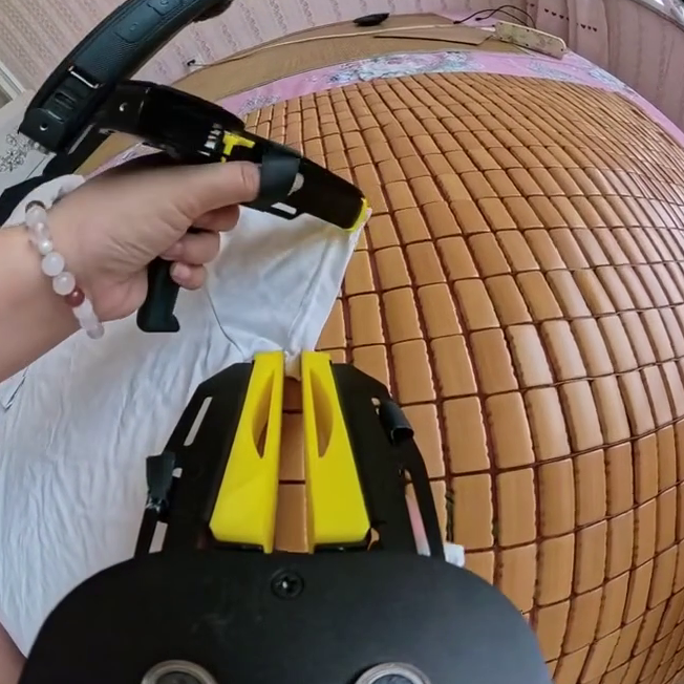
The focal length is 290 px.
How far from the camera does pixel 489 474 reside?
0.406 feet

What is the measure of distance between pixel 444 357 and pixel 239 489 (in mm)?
125

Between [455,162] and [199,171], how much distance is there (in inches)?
8.77

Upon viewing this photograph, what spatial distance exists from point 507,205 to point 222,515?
0.839ft

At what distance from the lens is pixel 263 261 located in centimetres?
20.6

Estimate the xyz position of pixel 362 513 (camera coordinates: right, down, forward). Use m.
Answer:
(0.006, 0.039, 0.061)

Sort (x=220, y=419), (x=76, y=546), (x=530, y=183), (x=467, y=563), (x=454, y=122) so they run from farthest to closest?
(x=454, y=122)
(x=530, y=183)
(x=76, y=546)
(x=467, y=563)
(x=220, y=419)

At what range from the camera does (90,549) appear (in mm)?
126

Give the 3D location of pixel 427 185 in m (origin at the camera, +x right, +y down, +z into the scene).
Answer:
(0.073, -0.127, 0.220)

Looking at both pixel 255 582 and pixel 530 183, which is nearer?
pixel 255 582

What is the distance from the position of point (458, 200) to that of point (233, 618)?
0.256 meters

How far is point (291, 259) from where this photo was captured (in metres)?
0.201

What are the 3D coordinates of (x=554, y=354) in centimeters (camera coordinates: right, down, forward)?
(12.0, 0.5, 14.4)

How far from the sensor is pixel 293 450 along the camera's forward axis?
0.143m

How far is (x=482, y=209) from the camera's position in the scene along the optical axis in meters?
0.200

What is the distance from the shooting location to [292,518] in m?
0.128

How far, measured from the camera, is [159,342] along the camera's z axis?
0.198 metres

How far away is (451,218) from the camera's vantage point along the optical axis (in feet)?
0.654

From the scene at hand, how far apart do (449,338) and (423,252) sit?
65 mm

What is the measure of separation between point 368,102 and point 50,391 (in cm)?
51.2

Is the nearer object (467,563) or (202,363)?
(467,563)

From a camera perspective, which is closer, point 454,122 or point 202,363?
point 202,363

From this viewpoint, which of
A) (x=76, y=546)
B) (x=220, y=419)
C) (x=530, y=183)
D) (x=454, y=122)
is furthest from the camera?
(x=454, y=122)
